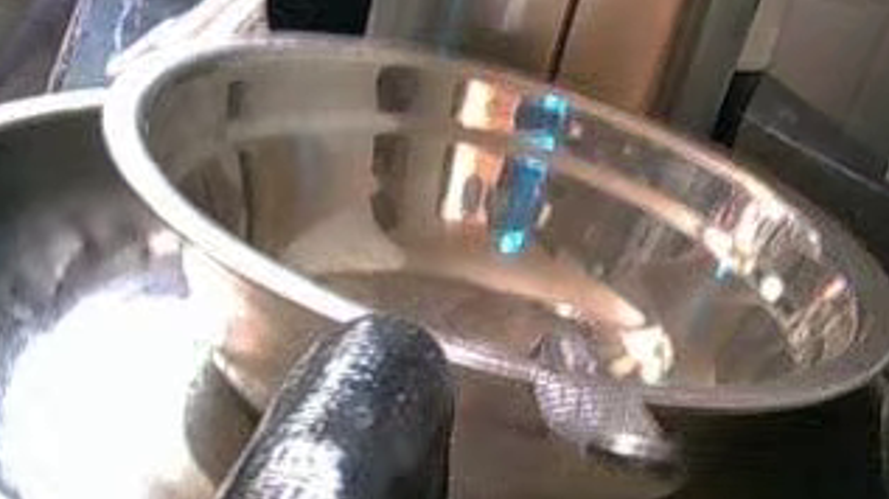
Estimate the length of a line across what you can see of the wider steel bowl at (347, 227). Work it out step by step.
True size ≈ 11.4 cm
Endpoints: (106, 122), (774, 413)
Size in the image = √((774 − 106)² + (413 − 122)²) = 729 px
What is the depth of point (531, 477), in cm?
17.7
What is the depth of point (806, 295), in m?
0.228
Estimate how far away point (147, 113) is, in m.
0.191
